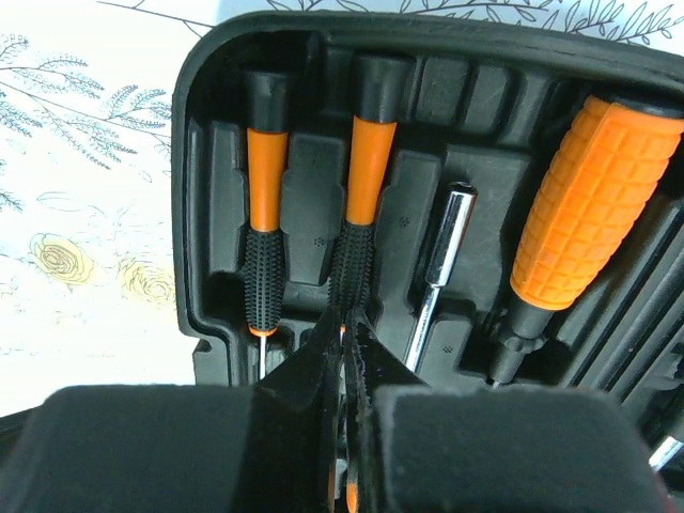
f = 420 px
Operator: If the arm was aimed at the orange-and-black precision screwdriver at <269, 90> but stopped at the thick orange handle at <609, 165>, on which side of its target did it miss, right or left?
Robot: right
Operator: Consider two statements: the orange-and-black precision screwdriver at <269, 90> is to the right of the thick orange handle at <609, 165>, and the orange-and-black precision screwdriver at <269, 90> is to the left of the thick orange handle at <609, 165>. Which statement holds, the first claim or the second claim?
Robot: the second claim
